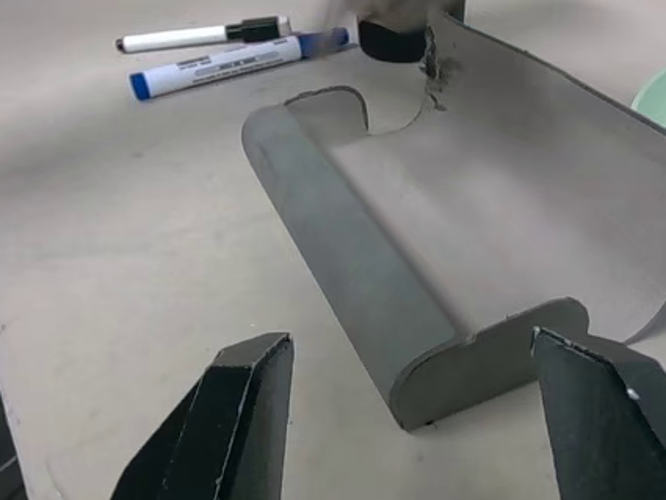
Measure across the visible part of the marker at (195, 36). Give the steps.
Real size ≈ 11.6 cm
Opposite edges: (116, 45), (289, 26)
Size in the image = √((289 - 116)² + (45 - 26)²) = 174 px
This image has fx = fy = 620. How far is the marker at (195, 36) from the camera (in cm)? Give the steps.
Distance from the camera = focal length · real size / size in the image = 620 · 11.6 / 174 = 41.3 cm
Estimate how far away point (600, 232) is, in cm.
19.7
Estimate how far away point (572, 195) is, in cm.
21.0
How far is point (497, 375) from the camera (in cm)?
16.8
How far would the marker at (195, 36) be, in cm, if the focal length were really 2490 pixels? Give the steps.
Distance from the camera = focal length · real size / size in the image = 2490 · 11.6 / 174 = 166.0 cm
